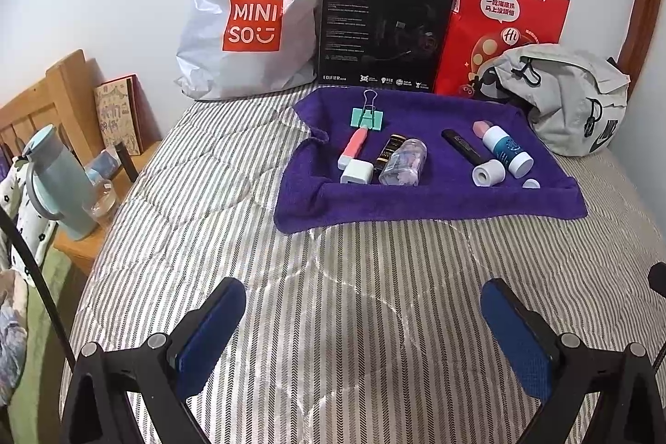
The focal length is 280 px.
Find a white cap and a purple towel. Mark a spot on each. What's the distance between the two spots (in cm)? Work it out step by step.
White cap: at (358, 171), depth ~ 27.9 cm
Purple towel: at (312, 198), depth ~ 24.5 cm
Difference across the image ~ 4.8 cm
Depth difference = 27.9 - 24.5 = 3.4 cm
Total distance = sqrt(difference across the image**2 + depth difference**2) = sqrt(4.8**2 + 3.4**2) = 5.9 cm
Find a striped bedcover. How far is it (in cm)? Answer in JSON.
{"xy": [363, 360], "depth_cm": 18.4}
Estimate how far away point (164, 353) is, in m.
0.057
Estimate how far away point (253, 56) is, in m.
0.357
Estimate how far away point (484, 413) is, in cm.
15.3
